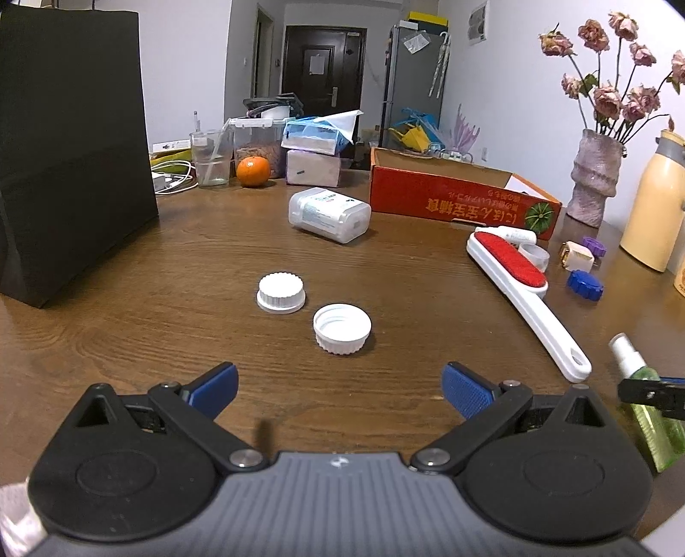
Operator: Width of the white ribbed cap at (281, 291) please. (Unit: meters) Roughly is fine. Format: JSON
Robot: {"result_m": 0.04}
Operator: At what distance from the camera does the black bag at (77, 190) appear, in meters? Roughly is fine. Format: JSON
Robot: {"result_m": 0.25}
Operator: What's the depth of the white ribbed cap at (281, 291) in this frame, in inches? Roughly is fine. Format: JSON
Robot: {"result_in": 10}
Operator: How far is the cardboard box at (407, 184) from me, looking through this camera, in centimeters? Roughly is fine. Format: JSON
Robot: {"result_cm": 44}
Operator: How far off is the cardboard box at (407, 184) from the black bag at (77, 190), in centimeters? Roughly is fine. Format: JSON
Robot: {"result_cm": 43}
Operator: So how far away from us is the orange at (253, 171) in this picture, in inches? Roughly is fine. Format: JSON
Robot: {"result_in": 21}
